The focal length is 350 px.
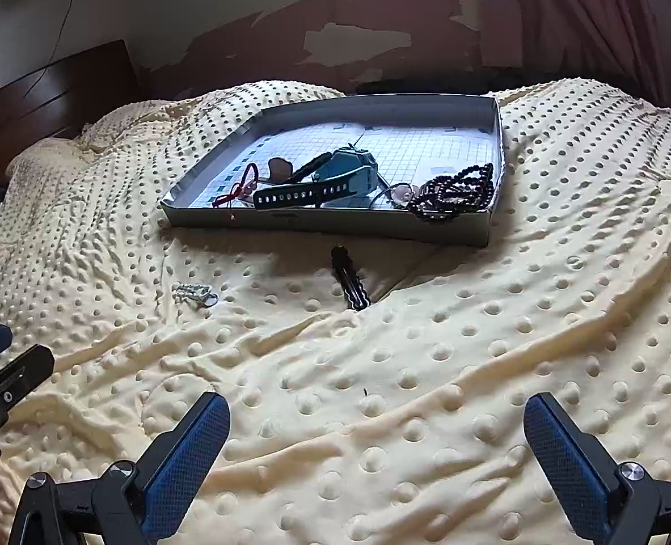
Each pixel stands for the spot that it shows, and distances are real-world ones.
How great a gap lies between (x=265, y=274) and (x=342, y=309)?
74 mm

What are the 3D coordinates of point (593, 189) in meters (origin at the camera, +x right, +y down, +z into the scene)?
(0.223, -0.078, 0.239)

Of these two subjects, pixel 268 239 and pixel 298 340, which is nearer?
pixel 298 340

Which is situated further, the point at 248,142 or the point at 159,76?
the point at 159,76

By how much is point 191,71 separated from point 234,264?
4.619ft

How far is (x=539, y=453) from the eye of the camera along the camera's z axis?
3.31 inches

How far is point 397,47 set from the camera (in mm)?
989

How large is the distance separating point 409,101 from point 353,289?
306 mm

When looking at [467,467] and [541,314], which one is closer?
[467,467]

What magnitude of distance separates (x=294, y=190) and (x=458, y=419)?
203 mm

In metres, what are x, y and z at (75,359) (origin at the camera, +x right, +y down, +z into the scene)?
(-0.207, 0.062, 0.212)

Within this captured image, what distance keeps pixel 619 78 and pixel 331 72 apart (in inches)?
38.70

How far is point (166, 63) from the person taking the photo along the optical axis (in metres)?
1.241

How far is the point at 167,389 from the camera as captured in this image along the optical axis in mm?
187

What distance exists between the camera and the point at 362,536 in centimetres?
10.1

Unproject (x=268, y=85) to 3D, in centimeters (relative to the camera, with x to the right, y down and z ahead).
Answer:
(-13.7, -36.2, 59.9)

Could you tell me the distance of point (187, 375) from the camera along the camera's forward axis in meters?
0.192

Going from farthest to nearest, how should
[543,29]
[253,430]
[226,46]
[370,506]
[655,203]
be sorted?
[226,46] → [543,29] → [655,203] → [253,430] → [370,506]

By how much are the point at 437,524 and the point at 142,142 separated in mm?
752

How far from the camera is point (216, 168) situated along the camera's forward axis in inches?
17.28

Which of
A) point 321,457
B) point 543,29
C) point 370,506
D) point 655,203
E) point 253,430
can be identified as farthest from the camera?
point 543,29

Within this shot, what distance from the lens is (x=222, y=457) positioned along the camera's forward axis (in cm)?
14.4

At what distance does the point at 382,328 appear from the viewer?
196 millimetres
